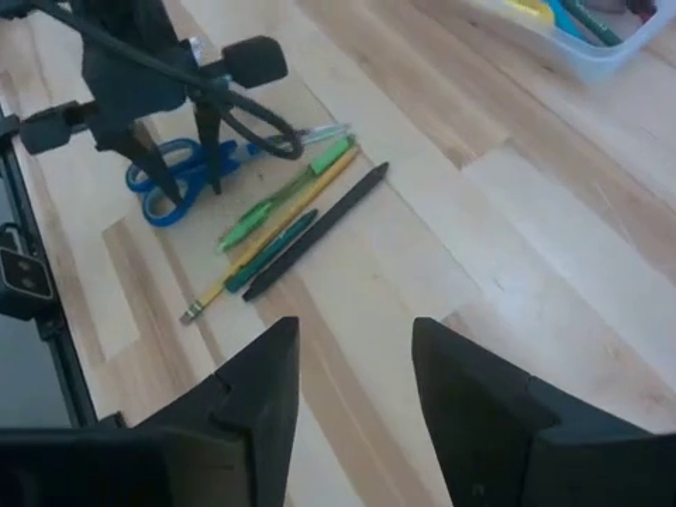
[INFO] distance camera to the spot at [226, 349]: 32.4 cm
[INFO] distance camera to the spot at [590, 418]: 6.3 cm
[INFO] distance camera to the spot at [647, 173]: 30.4 cm
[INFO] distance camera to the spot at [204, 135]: 34.3 cm
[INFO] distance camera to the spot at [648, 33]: 30.6 cm
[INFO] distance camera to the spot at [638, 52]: 33.8 cm
